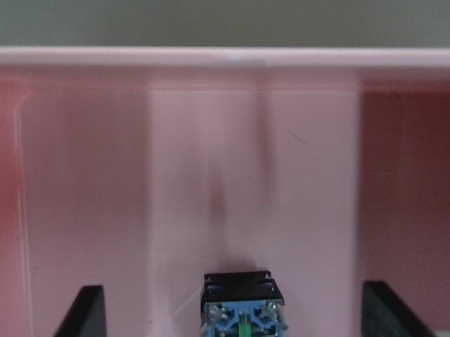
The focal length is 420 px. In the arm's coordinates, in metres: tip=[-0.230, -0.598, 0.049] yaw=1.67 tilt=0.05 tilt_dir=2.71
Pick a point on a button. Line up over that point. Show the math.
Button: at (242, 322)
Spot straight below the gripper: (223, 257)
Offset right in the image ~ 0.005 m
Offset up in the image ~ -0.018 m
Image right, in the arm's axes = (cos(yaw), sin(yaw)) = (cos(1.67), sin(1.67)) = (-0.099, 0.995)
Image up, in the arm's axes = (-sin(yaw), cos(yaw)) = (-0.995, -0.099)
Move = offset right * image right + offset up * image up = 0.005 * (-0.099, 0.995) + (-0.018) * (-0.995, -0.099) = (0.017, 0.007) m
Goal = tip + move = (-0.230, -0.598) + (0.017, 0.007) = (-0.213, -0.591) m
Distance to move = sqrt(0.017**2 + 0.007**2) = 0.018 m
Lined up before moving (within 0.02 m)? 0.018 < 0.02, so yes
